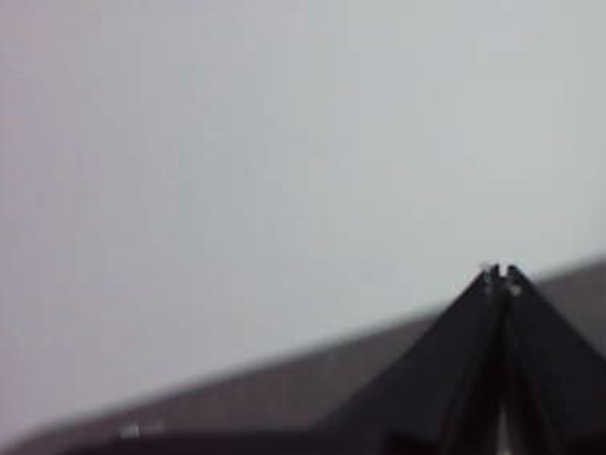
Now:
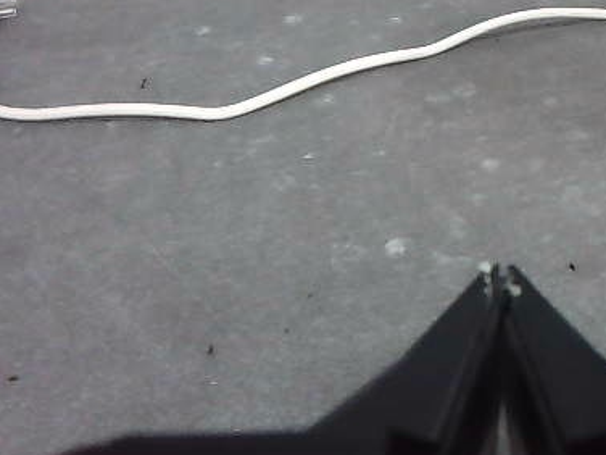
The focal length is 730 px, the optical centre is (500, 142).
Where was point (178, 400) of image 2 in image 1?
out of view
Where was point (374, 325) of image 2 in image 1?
out of view
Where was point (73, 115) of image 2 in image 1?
out of view
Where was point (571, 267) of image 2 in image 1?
out of view
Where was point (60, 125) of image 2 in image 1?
out of view
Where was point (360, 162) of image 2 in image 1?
out of view
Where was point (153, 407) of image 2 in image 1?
out of view
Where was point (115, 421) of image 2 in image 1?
out of view
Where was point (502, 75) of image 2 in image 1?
out of view
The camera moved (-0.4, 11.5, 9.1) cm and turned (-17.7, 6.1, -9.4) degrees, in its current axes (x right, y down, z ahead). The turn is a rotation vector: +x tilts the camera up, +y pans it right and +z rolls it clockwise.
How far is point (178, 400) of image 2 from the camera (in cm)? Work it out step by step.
Match in image 1: out of view, so can't triangulate
Depth ≈ 26.5 cm
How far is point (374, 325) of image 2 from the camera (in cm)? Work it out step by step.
Match in image 1: out of view, so can't triangulate
Depth ≈ 29.0 cm
